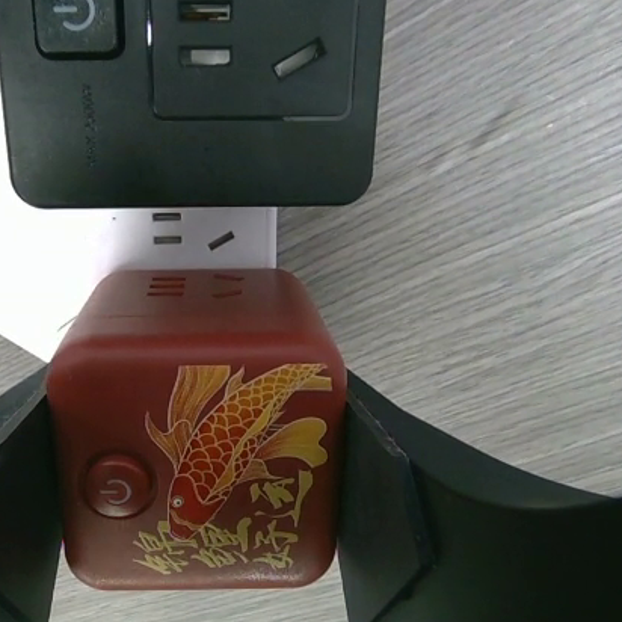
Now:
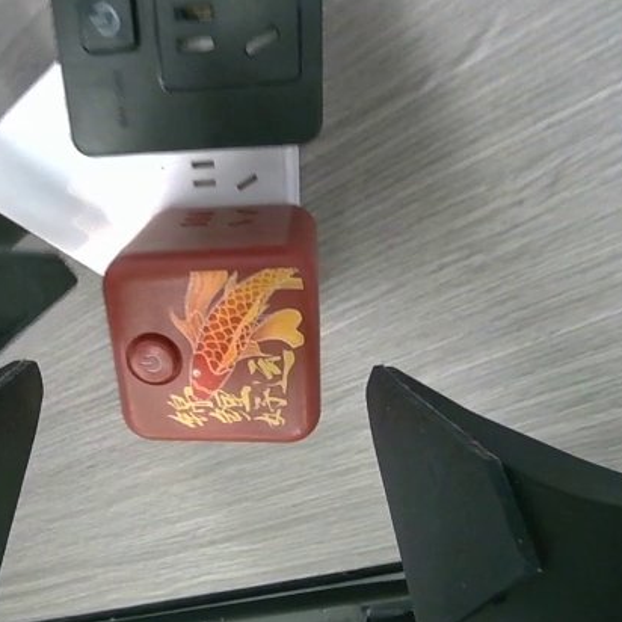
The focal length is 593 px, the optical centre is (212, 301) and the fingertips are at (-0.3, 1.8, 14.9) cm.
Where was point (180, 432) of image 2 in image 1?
[149, 581]
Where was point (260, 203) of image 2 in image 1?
[238, 266]
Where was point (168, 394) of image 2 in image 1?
[135, 532]
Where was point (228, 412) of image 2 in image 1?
[218, 554]
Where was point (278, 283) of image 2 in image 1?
[299, 383]
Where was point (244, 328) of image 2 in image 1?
[248, 442]
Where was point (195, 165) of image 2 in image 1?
[157, 216]
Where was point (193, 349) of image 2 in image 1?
[175, 471]
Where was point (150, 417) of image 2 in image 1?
[107, 562]
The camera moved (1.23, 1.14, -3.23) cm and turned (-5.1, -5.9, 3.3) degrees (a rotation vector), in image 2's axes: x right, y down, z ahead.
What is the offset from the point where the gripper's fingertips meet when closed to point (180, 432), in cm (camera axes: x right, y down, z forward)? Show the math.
Match in image 1: (149, 581)
Lens distortion: small
Corrected for the turn = (149, 581) rotated by (5.1, 5.9, -3.3) degrees = (226, 519)
Disparity in y = 519 - 432 = 87 px
Pixels from centre = 519 - 301 = 218 px
Depth = (focal length * move down - pixels from centre * move ahead) / disparity = (593 * 1.14 - 218 * (-3.23)) / 87 = (676.02 - (-704.14)) / 87 = 1380.16 / 87 = 15.9 cm
Right of the camera = (x - centre x) * depth / focal length = (180 - 212) * 15.9 / 593 = -0.9 cm
Down from the camera = (y - centre y) * depth / focal length = (432 - 301) * 15.9 / 593 = 3.5 cm
From the fingertips = (right, down, depth) - fingertips = (-0.9, 3.5, 15.9) - (-0.3, 1.8, 14.9) = (-0.6, 1.7, 1.0) cm
Would closing now pinch that exact spot? no
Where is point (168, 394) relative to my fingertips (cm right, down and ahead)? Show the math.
Match in image 1: (135, 532)
Lens distortion: small
Corrected for the turn = (135, 532) rotated by (5.1, 5.9, -3.3) degrees = (209, 474)
Disparity in y = 474 - 394 = 80 px
Pixels from centre = 474 - 301 = 173 px
Depth = (focal length * move down - pixels from centre * move ahead) / disparity = (593 * 1.14 - 173 * (-3.23)) / 80 = (676.02 - (-558.79)) / 80 = 1234.81 / 80 = 15.4 cm
Right of the camera = (x - centre x) * depth / focal length = (168 - 212) * 15.4 / 593 = -1.1 cm
Down from the camera = (y - centre y) * depth / focal length = (394 - 301) * 15.4 / 593 = 2.4 cm
From the fingertips = (right, down, depth) - fingertips = (-1.1, 2.4, 15.4) - (-0.3, 1.8, 14.9) = (-0.8, 0.6, 0.5) cm
Would closing now pinch that exact spot? yes
